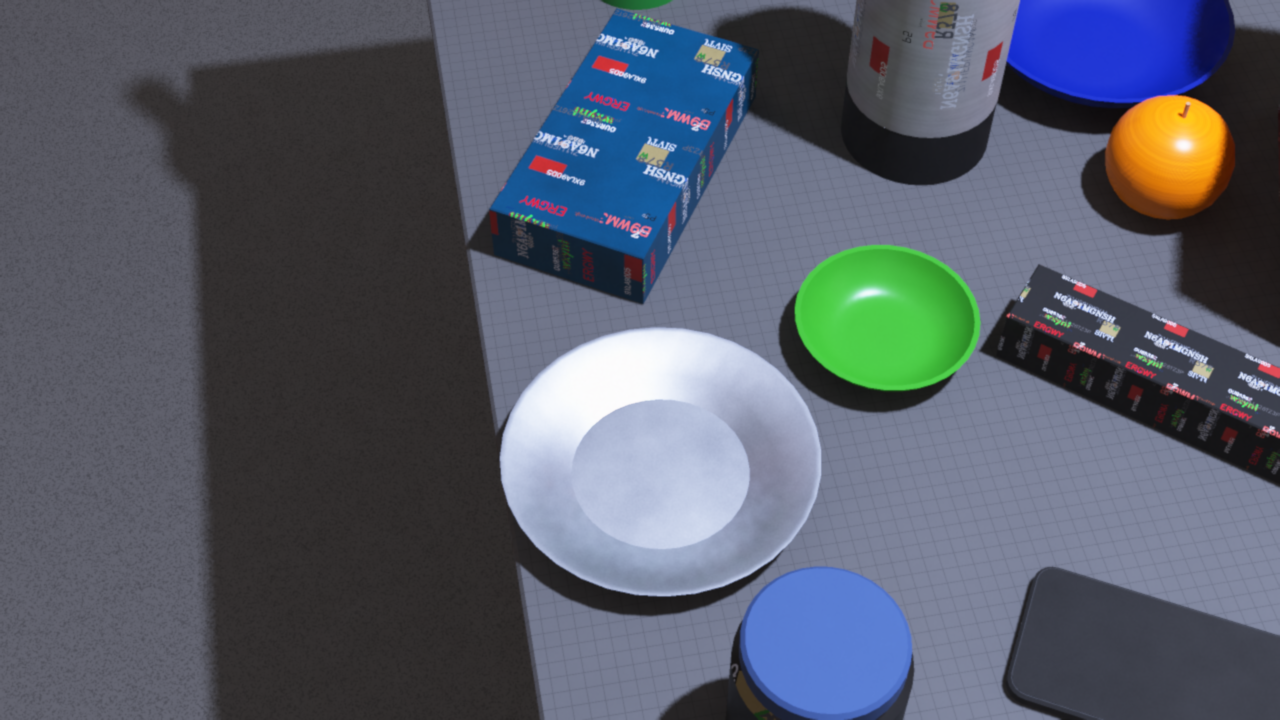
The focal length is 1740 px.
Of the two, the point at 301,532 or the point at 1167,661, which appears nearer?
the point at 1167,661

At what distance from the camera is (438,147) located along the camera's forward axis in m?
2.016

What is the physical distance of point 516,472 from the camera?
88.0 centimetres

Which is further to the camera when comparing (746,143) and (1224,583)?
(746,143)

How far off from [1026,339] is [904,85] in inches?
6.18

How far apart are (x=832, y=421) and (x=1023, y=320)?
11.3 centimetres

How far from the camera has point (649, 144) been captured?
0.984 metres

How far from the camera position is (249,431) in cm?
178.0

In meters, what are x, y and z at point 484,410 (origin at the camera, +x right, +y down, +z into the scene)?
(-0.160, 0.052, 1.794)

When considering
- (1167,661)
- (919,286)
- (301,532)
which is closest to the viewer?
(1167,661)

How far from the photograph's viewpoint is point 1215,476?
0.899 meters

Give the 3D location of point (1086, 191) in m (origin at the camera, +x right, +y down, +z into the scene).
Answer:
(0.260, -0.098, 1.016)

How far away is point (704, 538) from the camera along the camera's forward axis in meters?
0.873

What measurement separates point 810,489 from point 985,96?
0.260 metres

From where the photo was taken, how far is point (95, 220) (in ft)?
6.399

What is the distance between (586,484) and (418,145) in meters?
1.190

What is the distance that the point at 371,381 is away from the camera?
1.817 meters
